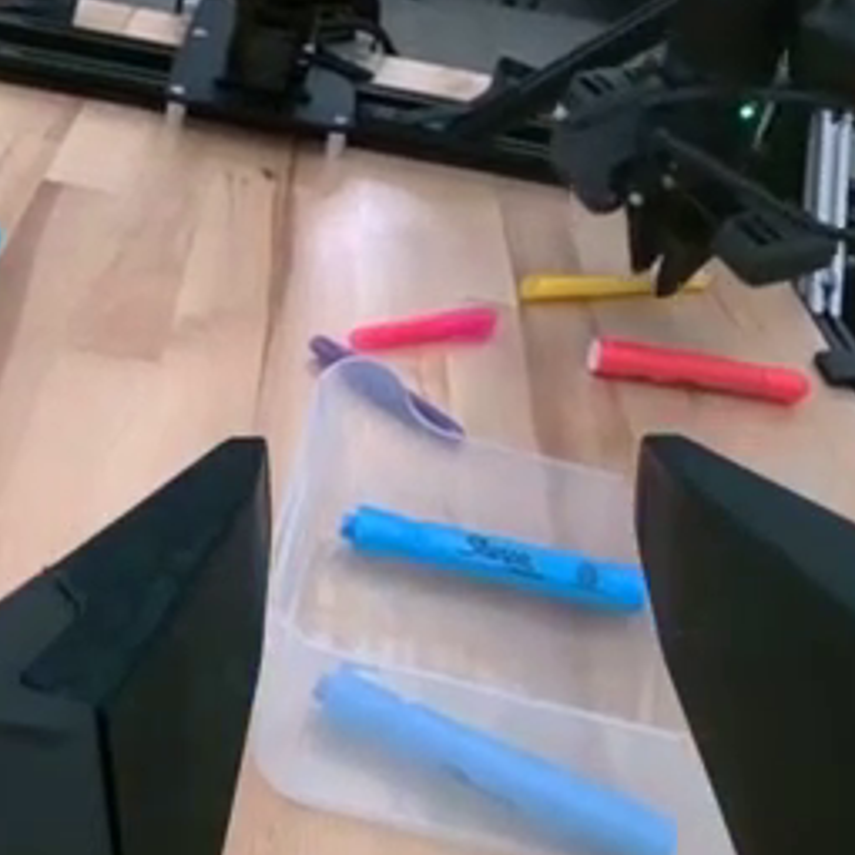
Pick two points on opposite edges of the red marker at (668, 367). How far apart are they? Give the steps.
Actual span ≈ 12.4 cm
Endpoints: (591, 355), (809, 389)
Span in the image = √((809 - 591)² + (389 - 355)²) = 221 px
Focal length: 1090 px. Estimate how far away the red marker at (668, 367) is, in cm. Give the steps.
Distance = focal length × actual span / span in the image = 1090 × 12.4 / 221 = 61.2 cm
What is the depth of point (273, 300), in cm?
58.0
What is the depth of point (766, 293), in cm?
70.8
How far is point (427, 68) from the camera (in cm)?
90.9
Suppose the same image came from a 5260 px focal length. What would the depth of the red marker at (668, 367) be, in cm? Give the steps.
Distance = focal length × actual span / span in the image = 5260 × 12.4 / 221 = 295.1 cm
